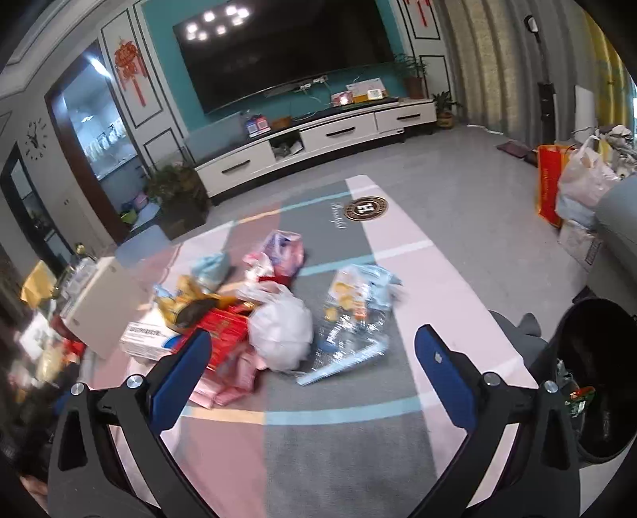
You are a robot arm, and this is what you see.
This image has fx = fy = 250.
Checking: how far is the spot at pixel x=208, y=84 from my camera right now?
144.8 cm
quick q: the spot at pixel x=362, y=98 farther from cam than the spot at pixel x=320, y=198? True or false?
true
Find the distance between the spot at pixel x=383, y=297 and the camera.
26.2 cm
Answer this for the image: the spot at pixel x=416, y=383 closer to the camera than the spot at pixel x=140, y=95? True or false?
true
how far away is the spot at pixel x=173, y=334 from the camera in this shot
28.7 cm
What distance is there between the spot at pixel x=383, y=297 and the spot at pixel x=208, y=84?
209.0 cm
How far from the spot at pixel x=362, y=98 is the spot at pixel x=320, y=198?
180.5 cm
